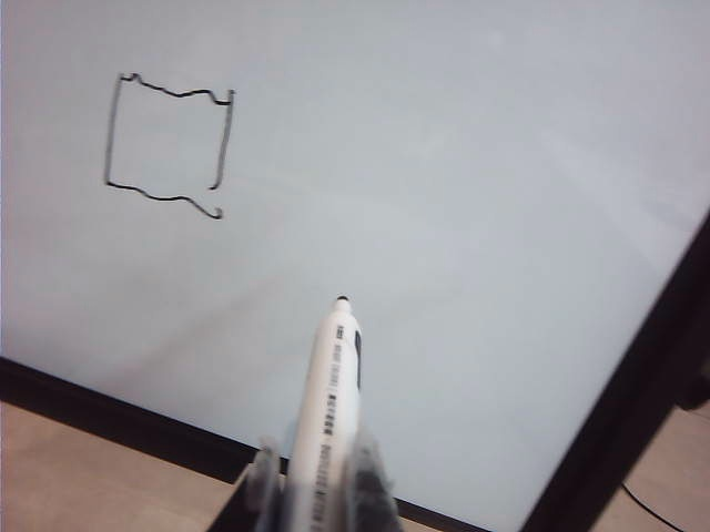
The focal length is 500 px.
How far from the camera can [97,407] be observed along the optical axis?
16.01 inches

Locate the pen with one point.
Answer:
(327, 409)

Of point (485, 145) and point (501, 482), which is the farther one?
point (501, 482)

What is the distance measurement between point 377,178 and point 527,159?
0.277ft

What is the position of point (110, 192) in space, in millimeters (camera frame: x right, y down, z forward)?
(-169, -49, 341)

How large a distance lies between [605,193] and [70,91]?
0.327 meters

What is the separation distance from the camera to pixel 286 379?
36.7 cm

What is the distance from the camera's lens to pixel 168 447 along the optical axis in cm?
39.3

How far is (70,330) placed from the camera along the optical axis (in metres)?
0.395

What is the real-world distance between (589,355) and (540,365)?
0.029m

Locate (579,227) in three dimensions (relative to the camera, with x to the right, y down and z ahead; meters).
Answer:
(0.123, -0.021, 0.285)

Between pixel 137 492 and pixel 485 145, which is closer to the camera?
pixel 485 145

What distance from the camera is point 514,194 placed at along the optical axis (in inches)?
11.23

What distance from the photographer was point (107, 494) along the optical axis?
1.098 metres

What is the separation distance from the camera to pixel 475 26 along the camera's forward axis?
25.8cm

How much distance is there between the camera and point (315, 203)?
1.026 ft

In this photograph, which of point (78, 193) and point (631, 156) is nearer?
point (631, 156)

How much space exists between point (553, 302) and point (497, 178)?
0.084 meters
